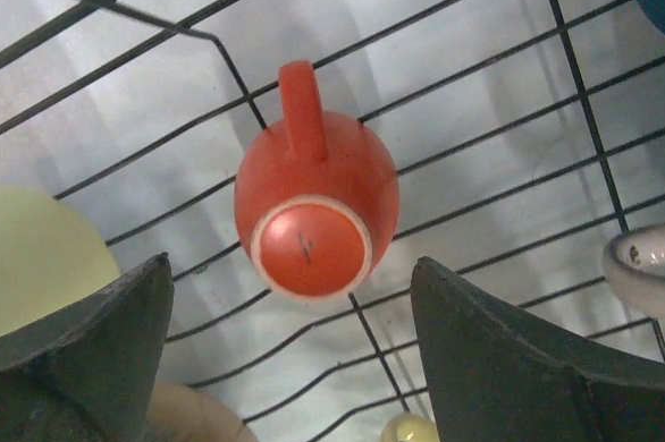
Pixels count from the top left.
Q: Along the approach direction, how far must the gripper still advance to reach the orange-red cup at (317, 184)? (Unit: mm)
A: 19 millimetres
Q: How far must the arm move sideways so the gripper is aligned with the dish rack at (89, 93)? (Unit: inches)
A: left 3.6 inches
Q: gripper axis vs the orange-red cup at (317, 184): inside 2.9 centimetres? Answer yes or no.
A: yes
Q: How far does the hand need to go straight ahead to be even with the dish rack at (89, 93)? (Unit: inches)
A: 4.0 inches
